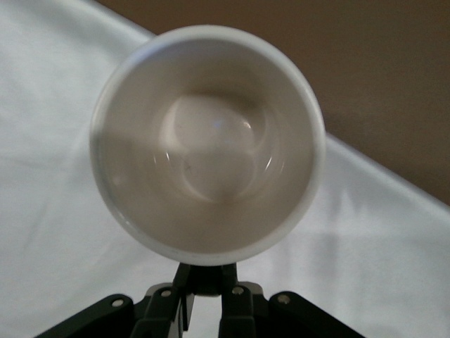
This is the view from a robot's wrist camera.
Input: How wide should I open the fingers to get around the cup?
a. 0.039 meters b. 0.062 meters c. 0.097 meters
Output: c. 0.097 meters
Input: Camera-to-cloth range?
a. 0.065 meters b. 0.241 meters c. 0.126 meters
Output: b. 0.241 meters
